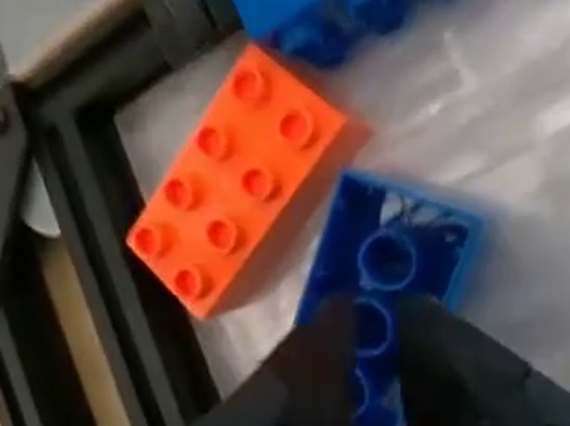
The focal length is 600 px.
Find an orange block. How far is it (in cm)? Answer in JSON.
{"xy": [273, 142], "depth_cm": 14.1}
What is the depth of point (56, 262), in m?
0.195
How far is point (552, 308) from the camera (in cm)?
14.0
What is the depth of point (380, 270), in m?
0.131
